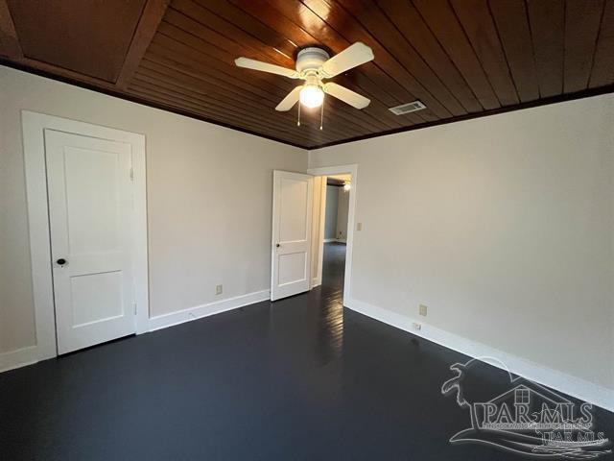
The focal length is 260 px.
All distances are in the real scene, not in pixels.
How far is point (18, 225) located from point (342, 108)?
301 centimetres

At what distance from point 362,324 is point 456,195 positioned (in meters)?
1.90

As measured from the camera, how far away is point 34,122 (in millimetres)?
2117

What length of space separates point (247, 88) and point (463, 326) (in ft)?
10.4

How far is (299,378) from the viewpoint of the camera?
2.22 meters

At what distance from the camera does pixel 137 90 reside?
239cm

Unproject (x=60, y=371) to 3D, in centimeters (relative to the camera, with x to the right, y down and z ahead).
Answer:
(-208, 119, 219)

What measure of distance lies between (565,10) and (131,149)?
3.33m

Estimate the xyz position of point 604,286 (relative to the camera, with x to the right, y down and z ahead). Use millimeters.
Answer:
(2332, 439, 2027)

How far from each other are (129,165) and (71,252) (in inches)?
37.6

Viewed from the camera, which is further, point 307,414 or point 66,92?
point 66,92

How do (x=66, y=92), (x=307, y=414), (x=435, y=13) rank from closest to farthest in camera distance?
(x=435, y=13)
(x=307, y=414)
(x=66, y=92)

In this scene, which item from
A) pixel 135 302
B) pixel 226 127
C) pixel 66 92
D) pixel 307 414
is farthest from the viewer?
pixel 226 127

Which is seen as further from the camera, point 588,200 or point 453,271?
point 453,271

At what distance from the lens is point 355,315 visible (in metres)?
3.60

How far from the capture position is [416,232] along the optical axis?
310 centimetres

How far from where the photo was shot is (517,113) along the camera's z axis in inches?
93.7

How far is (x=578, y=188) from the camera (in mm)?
2109

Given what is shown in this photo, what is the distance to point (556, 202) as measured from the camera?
2197mm

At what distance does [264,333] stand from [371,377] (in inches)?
50.0

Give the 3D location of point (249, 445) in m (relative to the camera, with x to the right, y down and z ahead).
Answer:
(-0.35, 1.32, 1.59)

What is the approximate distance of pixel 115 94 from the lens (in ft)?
8.09

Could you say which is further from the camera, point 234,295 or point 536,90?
point 234,295
